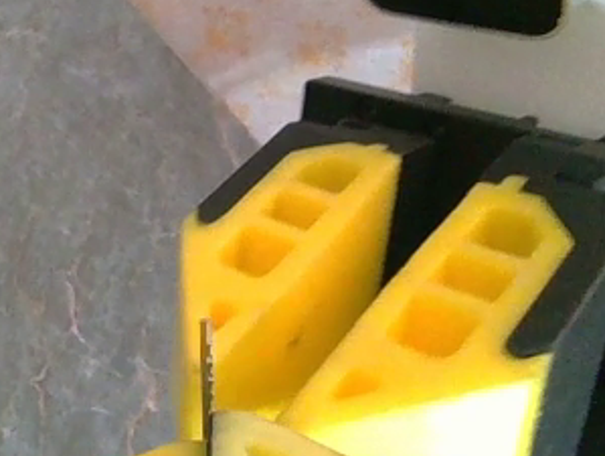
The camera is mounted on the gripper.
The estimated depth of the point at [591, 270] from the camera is 123 millimeters.
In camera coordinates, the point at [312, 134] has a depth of 159 millimeters.
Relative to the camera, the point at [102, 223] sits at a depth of 524 millimeters.
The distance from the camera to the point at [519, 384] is 109 millimeters.
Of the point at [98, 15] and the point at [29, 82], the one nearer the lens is the point at [29, 82].
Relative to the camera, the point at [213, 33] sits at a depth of 750 millimeters.
